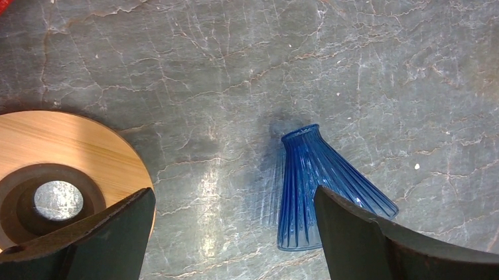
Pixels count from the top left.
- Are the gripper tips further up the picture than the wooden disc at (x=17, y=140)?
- No.
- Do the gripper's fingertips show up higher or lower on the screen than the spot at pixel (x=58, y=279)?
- Higher.
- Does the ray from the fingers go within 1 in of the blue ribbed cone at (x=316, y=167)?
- No.
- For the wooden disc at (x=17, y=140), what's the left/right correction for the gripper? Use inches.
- 4.6 in to the left.
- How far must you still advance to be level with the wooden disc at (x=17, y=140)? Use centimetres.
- 2.6 cm.
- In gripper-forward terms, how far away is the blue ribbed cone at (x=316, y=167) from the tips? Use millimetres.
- 51 mm.
